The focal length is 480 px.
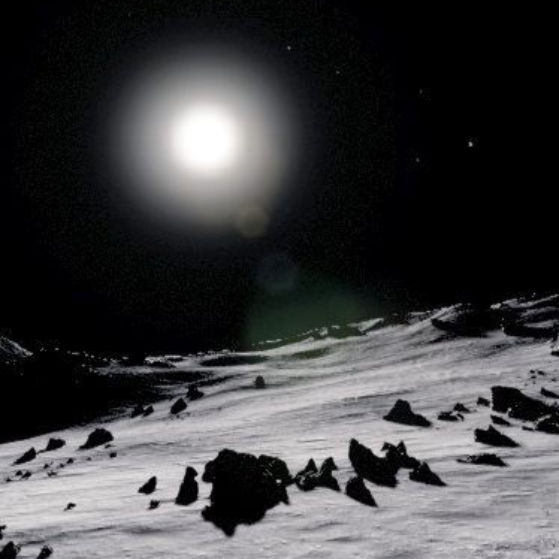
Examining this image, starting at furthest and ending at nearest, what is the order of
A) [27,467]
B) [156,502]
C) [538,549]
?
[27,467], [156,502], [538,549]

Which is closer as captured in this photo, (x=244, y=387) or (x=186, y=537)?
(x=186, y=537)

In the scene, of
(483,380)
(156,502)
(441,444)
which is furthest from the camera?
(483,380)

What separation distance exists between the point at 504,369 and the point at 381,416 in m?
22.4

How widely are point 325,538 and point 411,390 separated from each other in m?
35.1

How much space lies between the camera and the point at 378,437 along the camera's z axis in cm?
2340

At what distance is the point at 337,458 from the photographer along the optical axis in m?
18.5

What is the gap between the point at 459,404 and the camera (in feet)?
95.2

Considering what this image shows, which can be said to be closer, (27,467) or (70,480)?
(70,480)

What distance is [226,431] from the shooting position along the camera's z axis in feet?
112

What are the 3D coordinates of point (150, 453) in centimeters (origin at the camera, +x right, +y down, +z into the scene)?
(-738, 982, 2757)

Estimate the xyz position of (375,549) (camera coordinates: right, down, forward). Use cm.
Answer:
(152, 432, 809)

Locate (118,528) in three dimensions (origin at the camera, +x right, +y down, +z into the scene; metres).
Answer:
(-3.38, 5.18, 10.27)

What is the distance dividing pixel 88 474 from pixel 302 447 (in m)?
9.66

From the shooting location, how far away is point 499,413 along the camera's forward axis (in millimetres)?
26112

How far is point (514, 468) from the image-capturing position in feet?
45.6

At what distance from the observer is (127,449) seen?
103ft

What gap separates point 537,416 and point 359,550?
63.4ft

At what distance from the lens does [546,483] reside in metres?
11.9

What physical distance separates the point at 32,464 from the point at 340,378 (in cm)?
4689

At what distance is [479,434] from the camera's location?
19228 mm

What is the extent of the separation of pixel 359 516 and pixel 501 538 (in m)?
2.74

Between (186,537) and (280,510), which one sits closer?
(186,537)
